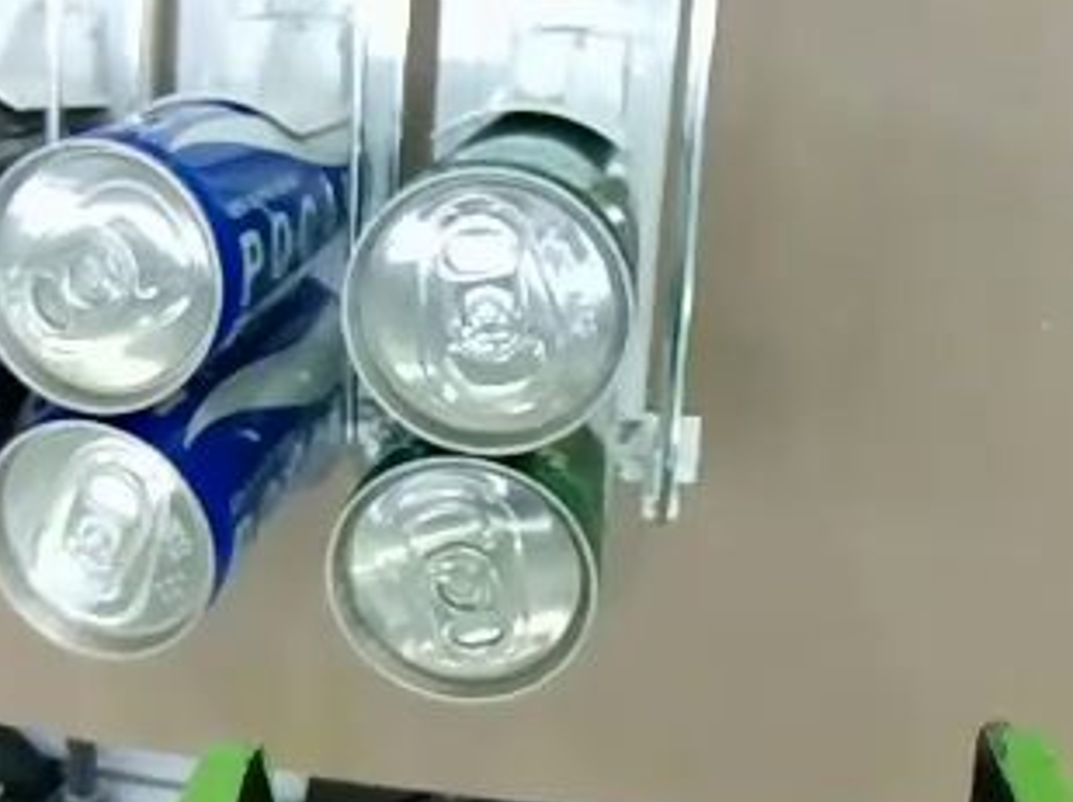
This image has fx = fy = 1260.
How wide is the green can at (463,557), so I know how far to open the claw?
5.0 centimeters wide.
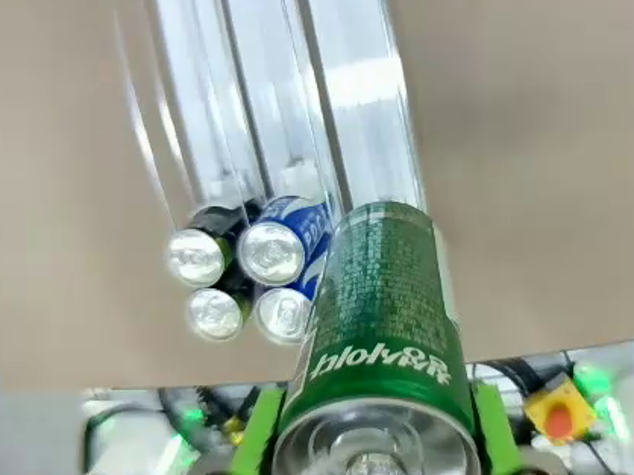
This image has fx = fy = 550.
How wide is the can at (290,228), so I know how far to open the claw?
4.6 centimeters wide.
